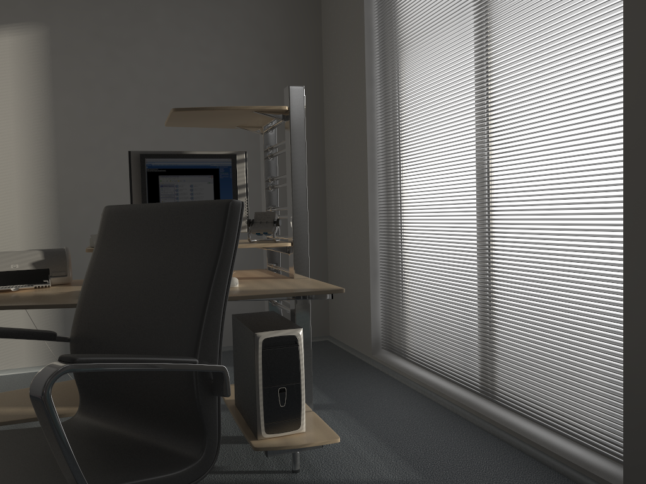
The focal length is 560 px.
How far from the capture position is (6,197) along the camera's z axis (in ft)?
12.1

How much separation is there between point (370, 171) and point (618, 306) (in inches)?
76.2

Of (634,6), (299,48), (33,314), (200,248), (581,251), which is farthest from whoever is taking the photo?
(299,48)

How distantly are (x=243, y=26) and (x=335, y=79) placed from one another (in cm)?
80

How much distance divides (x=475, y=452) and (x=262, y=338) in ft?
3.36

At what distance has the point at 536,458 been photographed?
224cm

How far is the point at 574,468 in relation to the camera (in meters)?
2.09

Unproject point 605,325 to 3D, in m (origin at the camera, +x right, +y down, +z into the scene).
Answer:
(1.01, 0.30, 2.00)

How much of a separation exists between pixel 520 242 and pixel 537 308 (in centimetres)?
29

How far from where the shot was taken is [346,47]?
397cm

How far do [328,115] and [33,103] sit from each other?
6.78 feet

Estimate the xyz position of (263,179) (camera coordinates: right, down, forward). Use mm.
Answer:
(-306, -319, 2870)

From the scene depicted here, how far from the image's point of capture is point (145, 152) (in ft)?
8.10

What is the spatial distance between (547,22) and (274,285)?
150 cm

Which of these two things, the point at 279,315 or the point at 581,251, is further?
the point at 279,315

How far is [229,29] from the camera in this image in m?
4.15

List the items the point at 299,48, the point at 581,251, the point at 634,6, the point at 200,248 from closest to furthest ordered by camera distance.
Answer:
the point at 200,248 → the point at 634,6 → the point at 581,251 → the point at 299,48

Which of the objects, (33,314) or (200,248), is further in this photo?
(33,314)

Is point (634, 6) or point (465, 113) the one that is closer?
point (634, 6)

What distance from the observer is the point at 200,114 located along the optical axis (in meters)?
2.44

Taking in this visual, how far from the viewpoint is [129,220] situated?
143 centimetres

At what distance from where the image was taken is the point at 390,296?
362 cm

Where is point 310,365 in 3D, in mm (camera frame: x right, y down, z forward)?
(-57, 548, 2472)
